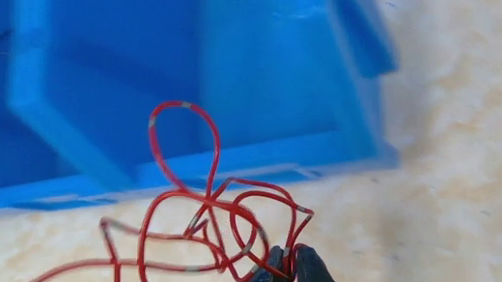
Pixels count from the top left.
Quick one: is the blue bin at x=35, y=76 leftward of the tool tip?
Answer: yep
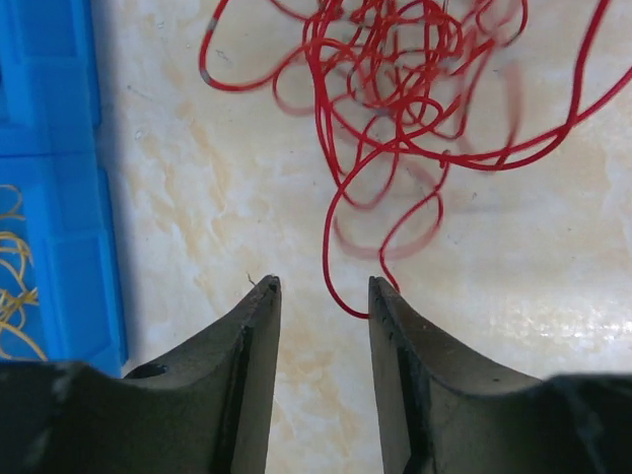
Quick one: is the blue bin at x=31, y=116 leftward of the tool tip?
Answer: yep
